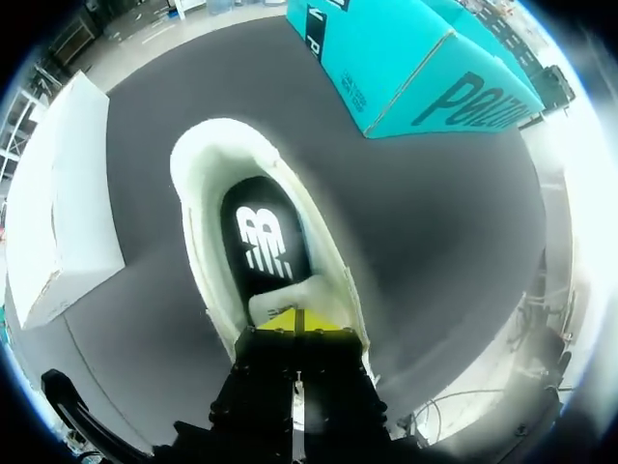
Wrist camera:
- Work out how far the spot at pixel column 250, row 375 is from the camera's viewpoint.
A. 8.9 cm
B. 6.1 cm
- B.
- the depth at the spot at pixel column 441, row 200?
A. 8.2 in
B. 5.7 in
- A.
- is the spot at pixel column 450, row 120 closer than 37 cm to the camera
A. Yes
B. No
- A.
